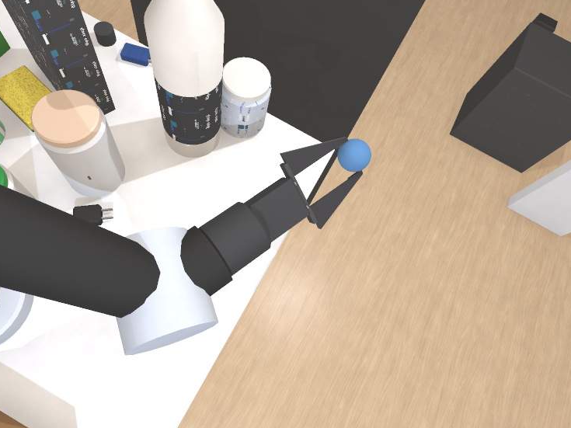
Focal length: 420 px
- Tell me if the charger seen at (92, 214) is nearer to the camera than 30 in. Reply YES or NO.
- YES
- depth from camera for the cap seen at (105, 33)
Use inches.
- 27.1 in
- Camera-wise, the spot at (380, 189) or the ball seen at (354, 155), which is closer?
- the ball seen at (354, 155)
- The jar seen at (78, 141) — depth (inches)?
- 18.9 in
